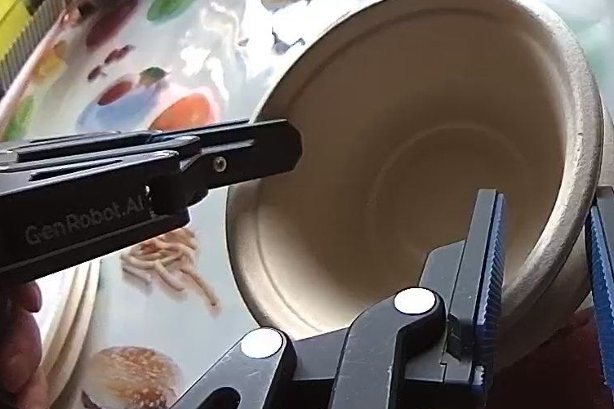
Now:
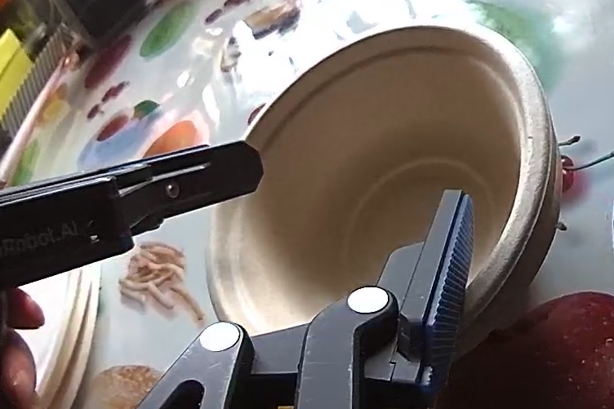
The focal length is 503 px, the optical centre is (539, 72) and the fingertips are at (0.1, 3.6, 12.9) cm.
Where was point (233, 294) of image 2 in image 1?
[260, 280]
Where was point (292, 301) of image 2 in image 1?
[314, 289]
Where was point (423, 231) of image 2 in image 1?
[462, 229]
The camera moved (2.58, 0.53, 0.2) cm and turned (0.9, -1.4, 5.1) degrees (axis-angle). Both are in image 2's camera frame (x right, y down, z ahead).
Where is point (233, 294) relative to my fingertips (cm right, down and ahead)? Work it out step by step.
Same point in image 1: (260, 280)
Lens distortion: too large to triangulate
Estimated depth ≈ 13.1 cm
Right of the camera ≈ -10.0 cm
Down from the camera ≈ 7.3 cm
Offset = (right, down, depth) − fingertips = (-10.0, 7.3, 13.1) − (0.1, 3.6, 12.9) = (-10.1, 3.7, 0.2) cm
Between the fingers? no
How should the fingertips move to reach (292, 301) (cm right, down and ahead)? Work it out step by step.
Same point in image 1: (314, 289)
Lens distortion: too large to triangulate
Estimated depth ≈ 14.5 cm
Right of the camera ≈ -8.5 cm
Down from the camera ≈ 7.9 cm
Offset = (right, down, depth) − fingertips = (-8.5, 7.9, 14.5) − (0.1, 3.6, 12.9) = (-8.6, 4.3, 1.6) cm
Between the fingers? no
